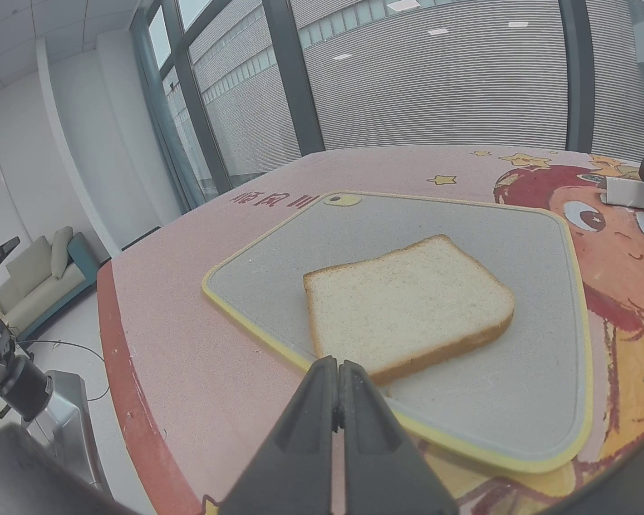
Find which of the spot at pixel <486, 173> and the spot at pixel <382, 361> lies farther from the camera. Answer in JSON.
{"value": "spot at pixel <486, 173>"}
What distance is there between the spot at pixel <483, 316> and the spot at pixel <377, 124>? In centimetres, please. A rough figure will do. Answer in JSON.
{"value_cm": 137}
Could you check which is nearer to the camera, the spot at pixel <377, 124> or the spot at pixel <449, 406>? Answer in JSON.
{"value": "spot at pixel <449, 406>"}
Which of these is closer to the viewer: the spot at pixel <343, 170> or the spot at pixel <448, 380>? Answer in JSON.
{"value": "spot at pixel <448, 380>"}
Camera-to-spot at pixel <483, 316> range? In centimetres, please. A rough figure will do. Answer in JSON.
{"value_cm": 9}
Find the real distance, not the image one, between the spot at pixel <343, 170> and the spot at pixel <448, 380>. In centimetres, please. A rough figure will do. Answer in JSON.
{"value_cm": 38}
